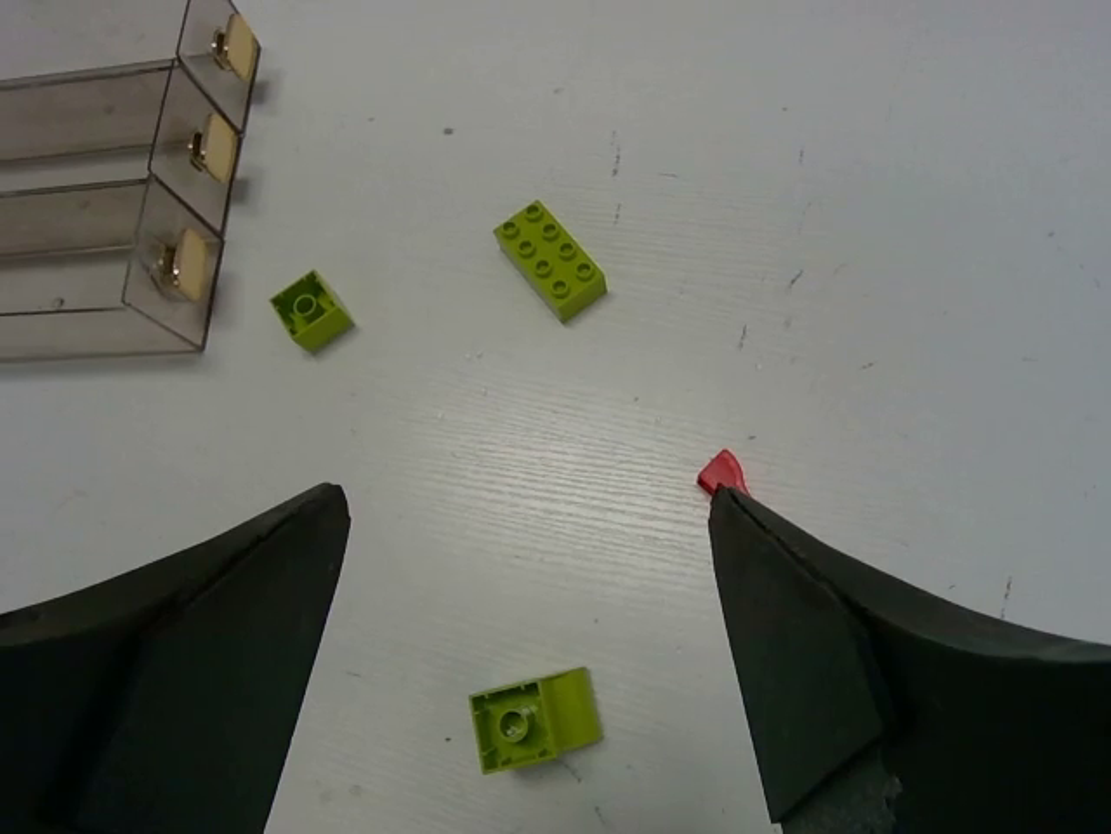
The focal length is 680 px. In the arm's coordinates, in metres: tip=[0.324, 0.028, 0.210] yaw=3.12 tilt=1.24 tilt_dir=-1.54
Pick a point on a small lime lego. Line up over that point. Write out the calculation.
Small lime lego: pixel (539, 720)
Going straight down, the gripper lands at: (603, 598)
Gap right in the image ≈ -0.026 m
Gap up in the image ≈ -0.053 m
Image right, in the arm's axes = (cos(yaw), sin(yaw)) = (cos(3.12), sin(3.12)) = (-1.000, 0.022)
Image up, in the arm's axes = (-sin(yaw), cos(yaw)) = (-0.022, -1.000)
Move = gap right × image right + gap up × image up = -0.026 × (-1.000, 0.022) + (-0.053) × (-0.022, -1.000) = (0.027, 0.052) m
Goal = tip + move = (0.324, 0.028) + (0.027, 0.052) = (0.351, 0.080) m
Length of the move = √(0.027² + 0.052²) = 0.059 m
Lined up before the move (within 0.02 m)? 0.059 ≥ 0.02, so no
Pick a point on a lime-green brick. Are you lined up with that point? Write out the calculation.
Lime-green brick: pixel (539, 244)
Going straight down, the gripper lands at: (603, 598)
Gap right in the image ≈ -0.029 m
Gap up in the image ≈ 0.187 m
Image right, in the arm's axes = (cos(yaw), sin(yaw)) = (cos(3.12), sin(3.12)) = (-1.000, 0.022)
Image up, in the arm's axes = (-sin(yaw), cos(yaw)) = (-0.022, -1.000)
Move = gap right × image right + gap up × image up = -0.029 × (-1.000, 0.022) + 0.187 × (-0.022, -1.000) = (0.025, -0.188) m
Goal = tip + move = (0.324, 0.028) + (0.025, -0.188) = (0.349, -0.160) m
Length of the move = √(0.025² + (-0.188)²) = 0.190 m
Lined up (within 0.02 m)? 0.190 ≥ 0.02, so no
